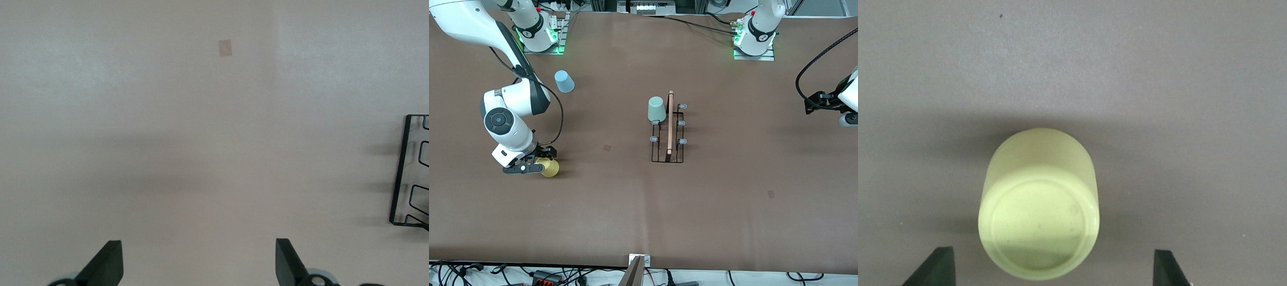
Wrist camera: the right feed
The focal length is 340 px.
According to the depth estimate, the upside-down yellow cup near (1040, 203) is 154 mm from the camera.
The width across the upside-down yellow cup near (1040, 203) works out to 56 mm.
